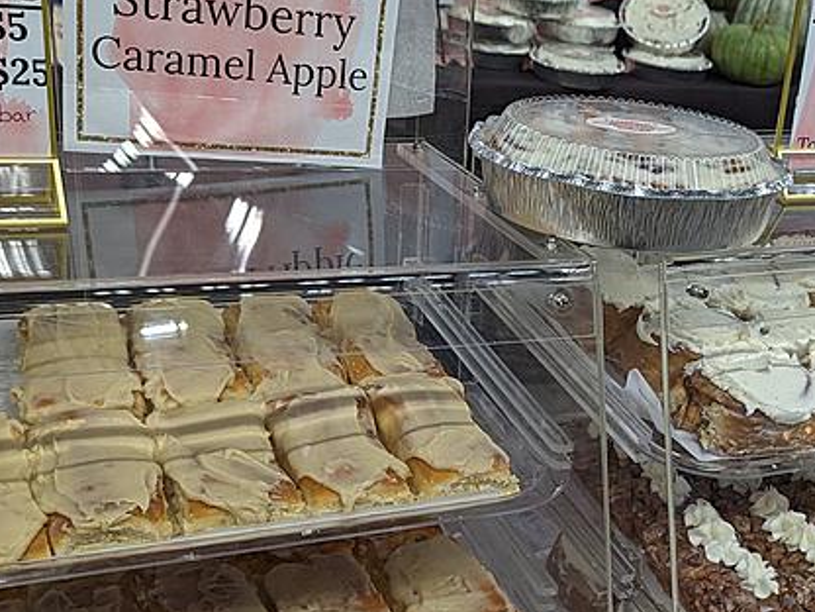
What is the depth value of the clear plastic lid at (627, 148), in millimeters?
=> 1082 mm.
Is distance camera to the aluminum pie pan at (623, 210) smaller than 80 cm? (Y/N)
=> N.
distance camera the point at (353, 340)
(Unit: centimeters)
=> 105.9 cm.
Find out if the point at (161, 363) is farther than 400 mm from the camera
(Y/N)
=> Y.
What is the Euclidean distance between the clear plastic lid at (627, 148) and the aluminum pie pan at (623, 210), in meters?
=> 0.051 m.
